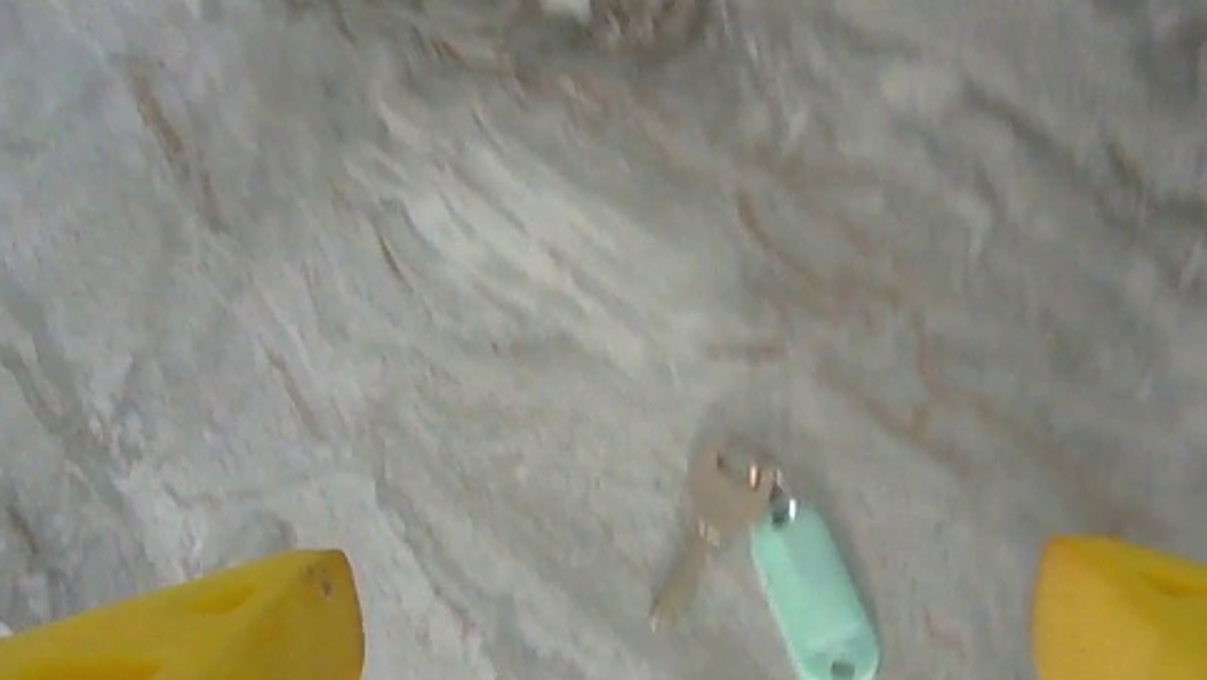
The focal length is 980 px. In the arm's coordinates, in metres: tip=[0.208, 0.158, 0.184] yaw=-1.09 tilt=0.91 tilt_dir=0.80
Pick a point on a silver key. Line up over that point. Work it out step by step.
Silver key: at (735, 478)
Going straight down, the gripper lands at: (961, 618)
Offset right in the picture ≈ -0.056 m
Offset up in the picture ≈ 0.038 m
Picture right, in the arm's axes = (cos(yaw), sin(yaw)) = (cos(-1.09), sin(-1.09)) = (0.462, -0.887)
Picture up, in the arm's axes = (-sin(yaw), cos(yaw)) = (0.887, 0.462)
Move = offset right * picture right + offset up * picture up = -0.056 * (0.462, -0.887) + 0.038 * (0.887, 0.462) = (0.008, 0.067) m
Target = tip + move = (0.208, 0.158) + (0.008, 0.067) = (0.216, 0.225) m
Length of the move = sqrt(0.008^2 + 0.067^2) = 0.067 m
Lined up already (within 0.02 m)? 0.067 >= 0.02, so no
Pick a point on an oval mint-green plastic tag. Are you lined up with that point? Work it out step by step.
Oval mint-green plastic tag: at (808, 583)
Going straight down, the gripper lands at: (961, 618)
Offset right in the picture ≈ -0.037 m
Offset up in the picture ≈ 0.010 m
Picture right, in the arm's axes = (cos(yaw), sin(yaw)) = (cos(-1.09), sin(-1.09)) = (0.462, -0.887)
Picture up, in the arm's axes = (-sin(yaw), cos(yaw)) = (0.887, 0.462)
Move = offset right * picture right + offset up * picture up = -0.037 * (0.462, -0.887) + 0.010 * (0.887, 0.462) = (-0.008, 0.037) m
Target = tip + move = (0.208, 0.158) + (-0.008, 0.037) = (0.200, 0.195) m
Length of the move = sqrt((-0.008)^2 + 0.037^2) = 0.038 m
Lined up (within 0.02 m)? 0.038 >= 0.02, so no
